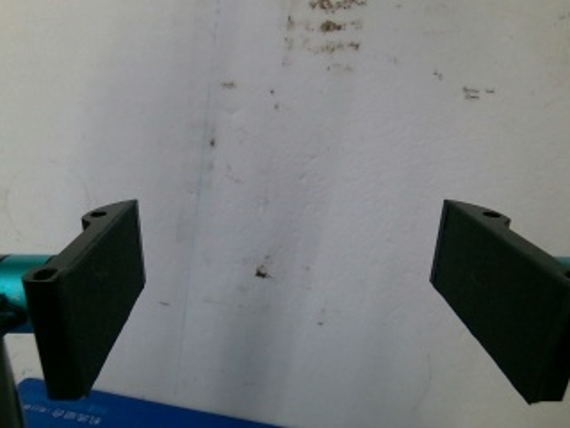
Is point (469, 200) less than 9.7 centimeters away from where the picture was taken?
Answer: No
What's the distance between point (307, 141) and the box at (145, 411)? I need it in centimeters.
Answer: 17.6 centimeters
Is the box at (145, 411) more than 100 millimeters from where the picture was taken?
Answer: Yes
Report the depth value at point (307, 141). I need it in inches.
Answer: 8.2 inches
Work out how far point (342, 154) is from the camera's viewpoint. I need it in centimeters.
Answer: 20.9 centimeters
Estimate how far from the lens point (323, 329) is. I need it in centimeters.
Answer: 21.7 centimeters
